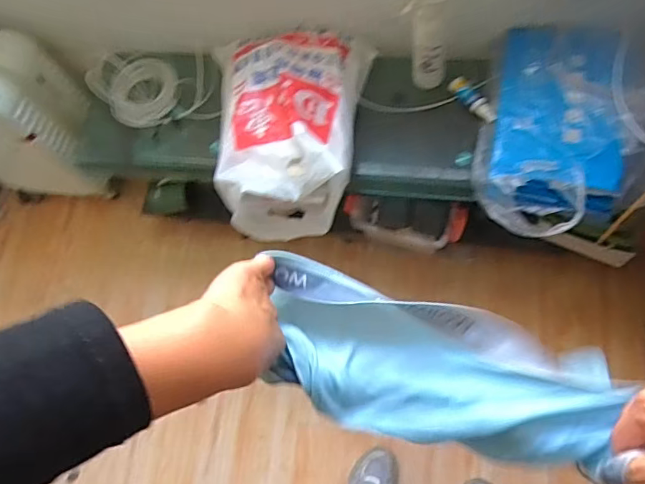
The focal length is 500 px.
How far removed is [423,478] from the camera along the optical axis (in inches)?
44.44

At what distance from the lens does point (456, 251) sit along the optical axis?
129.1 centimetres

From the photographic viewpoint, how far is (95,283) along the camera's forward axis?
4.667 ft

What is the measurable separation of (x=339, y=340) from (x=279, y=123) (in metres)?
0.64

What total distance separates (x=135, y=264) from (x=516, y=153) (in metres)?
1.06

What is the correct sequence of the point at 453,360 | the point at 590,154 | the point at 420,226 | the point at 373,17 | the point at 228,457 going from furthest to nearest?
1. the point at 373,17
2. the point at 228,457
3. the point at 420,226
4. the point at 590,154
5. the point at 453,360

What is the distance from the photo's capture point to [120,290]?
1.41 meters

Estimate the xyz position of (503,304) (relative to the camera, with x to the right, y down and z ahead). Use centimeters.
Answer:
(46.7, 16.0, 128.9)

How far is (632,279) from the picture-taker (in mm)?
1178

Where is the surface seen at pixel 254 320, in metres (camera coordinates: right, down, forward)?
(-0.040, 0.047, 0.295)

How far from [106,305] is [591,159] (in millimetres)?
1232

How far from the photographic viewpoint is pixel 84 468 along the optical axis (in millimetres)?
1279

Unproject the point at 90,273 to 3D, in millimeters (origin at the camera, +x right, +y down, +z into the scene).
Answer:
(-667, 91, 1440)

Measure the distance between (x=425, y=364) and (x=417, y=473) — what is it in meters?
0.88

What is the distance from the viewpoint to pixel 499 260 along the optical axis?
4.143 ft

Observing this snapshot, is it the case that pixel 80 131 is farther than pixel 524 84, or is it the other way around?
pixel 80 131

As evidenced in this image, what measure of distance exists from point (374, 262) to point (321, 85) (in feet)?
1.78

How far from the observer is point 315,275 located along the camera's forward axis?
0.39 metres

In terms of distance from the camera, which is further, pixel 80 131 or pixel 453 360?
pixel 80 131

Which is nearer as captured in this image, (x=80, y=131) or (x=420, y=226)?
(x=420, y=226)

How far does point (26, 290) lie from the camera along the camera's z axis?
1449 millimetres

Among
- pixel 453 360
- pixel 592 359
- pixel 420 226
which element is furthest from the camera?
pixel 420 226

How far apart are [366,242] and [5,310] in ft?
3.45
